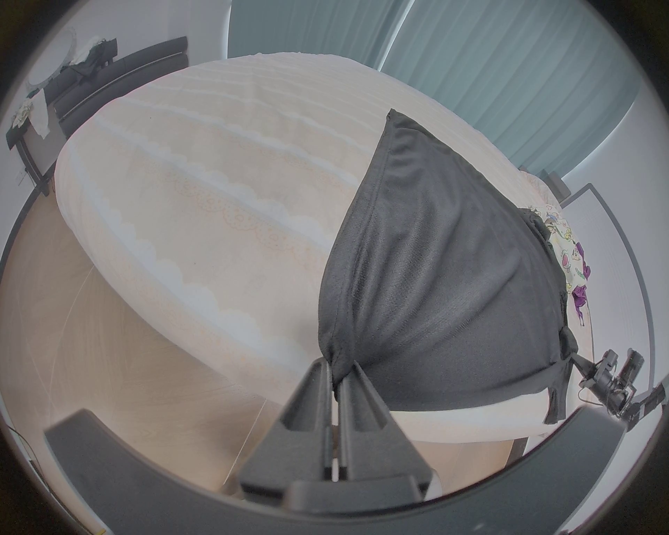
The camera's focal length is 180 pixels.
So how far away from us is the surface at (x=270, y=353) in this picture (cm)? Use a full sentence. The surface at (x=270, y=353) lies at roughly 9 centimeters from the camera.
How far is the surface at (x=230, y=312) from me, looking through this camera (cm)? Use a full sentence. The scene depth at the surface at (x=230, y=312) is 9 centimeters.
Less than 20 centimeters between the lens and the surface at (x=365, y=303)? yep
